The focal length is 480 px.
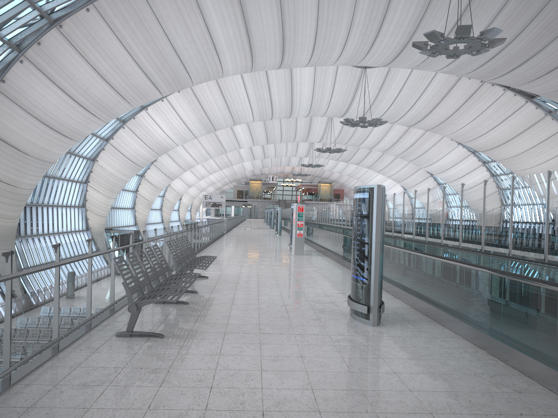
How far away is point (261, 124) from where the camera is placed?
203 feet

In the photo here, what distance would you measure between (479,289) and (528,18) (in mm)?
26054

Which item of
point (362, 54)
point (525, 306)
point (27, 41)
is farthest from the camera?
point (362, 54)

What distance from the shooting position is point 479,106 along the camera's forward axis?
44.5m

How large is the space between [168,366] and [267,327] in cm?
185

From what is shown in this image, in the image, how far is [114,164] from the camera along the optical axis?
45.2 meters

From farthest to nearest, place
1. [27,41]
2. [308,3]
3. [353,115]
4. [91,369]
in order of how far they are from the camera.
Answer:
[353,115] → [308,3] → [27,41] → [91,369]

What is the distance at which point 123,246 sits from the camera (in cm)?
706

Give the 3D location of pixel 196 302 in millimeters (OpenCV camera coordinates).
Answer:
(-1299, 1479, 7601)

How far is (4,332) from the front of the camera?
392 centimetres

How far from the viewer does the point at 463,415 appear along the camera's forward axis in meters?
3.59

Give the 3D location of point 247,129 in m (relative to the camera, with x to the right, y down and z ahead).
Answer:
(-4.04, -10.28, 62.25)

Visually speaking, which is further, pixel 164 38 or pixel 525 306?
pixel 164 38

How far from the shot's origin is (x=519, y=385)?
429 centimetres

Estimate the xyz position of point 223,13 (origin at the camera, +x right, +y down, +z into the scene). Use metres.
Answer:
(-2.90, -10.27, 25.34)

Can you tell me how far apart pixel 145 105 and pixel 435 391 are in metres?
40.9

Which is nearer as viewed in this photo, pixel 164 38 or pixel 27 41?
pixel 27 41

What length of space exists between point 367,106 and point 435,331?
4303cm

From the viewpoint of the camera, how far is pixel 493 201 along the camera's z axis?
8586 mm

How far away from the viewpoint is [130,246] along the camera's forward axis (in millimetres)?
7428

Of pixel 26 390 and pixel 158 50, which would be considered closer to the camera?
pixel 26 390

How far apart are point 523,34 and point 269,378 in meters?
29.4

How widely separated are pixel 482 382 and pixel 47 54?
84.8ft
